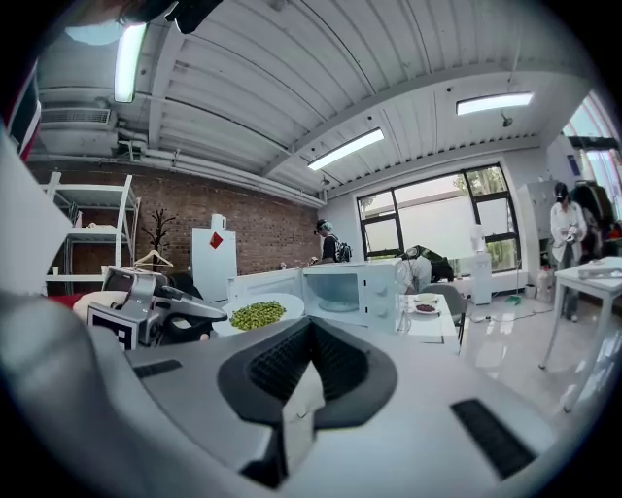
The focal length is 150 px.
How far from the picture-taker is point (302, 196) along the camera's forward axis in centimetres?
303.1

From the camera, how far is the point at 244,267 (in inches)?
88.10

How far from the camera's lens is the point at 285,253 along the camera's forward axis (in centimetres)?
290.1

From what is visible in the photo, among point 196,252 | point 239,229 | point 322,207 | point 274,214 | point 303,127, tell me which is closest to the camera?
point 196,252

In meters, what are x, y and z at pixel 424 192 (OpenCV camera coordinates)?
(2.182, -1.122, 2.387)

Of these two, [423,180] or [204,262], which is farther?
[423,180]

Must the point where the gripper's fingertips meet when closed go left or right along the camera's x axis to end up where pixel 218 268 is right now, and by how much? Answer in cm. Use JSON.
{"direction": "left", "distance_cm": 104.3}

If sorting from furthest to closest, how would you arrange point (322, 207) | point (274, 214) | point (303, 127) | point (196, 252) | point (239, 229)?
point (322, 207) → point (274, 214) → point (239, 229) → point (303, 127) → point (196, 252)

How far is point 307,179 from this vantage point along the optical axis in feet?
9.714

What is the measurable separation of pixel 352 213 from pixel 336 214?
16.38 inches

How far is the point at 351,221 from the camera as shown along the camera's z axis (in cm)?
329.9

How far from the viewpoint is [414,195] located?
2516mm

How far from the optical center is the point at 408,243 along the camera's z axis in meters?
2.642

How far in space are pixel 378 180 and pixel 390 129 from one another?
1.158 metres

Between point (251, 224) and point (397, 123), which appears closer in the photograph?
point (397, 123)

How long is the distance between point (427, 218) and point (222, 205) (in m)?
3.689

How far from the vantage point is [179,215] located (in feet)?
5.310

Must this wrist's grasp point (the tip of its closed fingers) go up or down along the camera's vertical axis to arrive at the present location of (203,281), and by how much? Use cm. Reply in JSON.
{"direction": "down", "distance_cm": 28.9}

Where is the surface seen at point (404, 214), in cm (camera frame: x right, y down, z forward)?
(185.5, -70.2, 266.8)

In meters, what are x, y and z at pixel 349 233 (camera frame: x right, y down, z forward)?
(0.827, -0.347, 3.332)

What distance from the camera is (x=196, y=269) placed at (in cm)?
126.8

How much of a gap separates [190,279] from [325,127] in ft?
7.347

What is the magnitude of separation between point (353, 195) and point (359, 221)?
0.633 m

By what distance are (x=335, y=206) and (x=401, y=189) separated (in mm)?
1574

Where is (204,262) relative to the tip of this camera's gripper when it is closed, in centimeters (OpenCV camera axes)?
(-115.1, 8.8, 123.4)

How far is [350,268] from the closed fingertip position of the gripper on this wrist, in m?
0.412

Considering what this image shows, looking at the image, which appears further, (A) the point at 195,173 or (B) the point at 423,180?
(B) the point at 423,180
